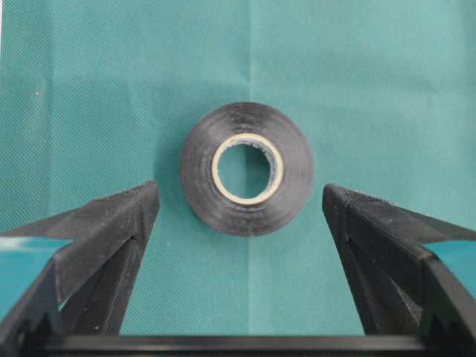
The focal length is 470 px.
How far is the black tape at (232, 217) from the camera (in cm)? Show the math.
True size ≈ 6.9 cm
Edge pixels: (246, 103), (246, 235)
Size in pixels = 235 − 103 = 132 px
Distance = focal length × true size / size in pixels = 470 × 6.9 / 132 = 24.6 cm
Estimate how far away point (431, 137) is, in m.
0.279
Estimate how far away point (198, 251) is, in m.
0.257
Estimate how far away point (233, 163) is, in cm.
26.4
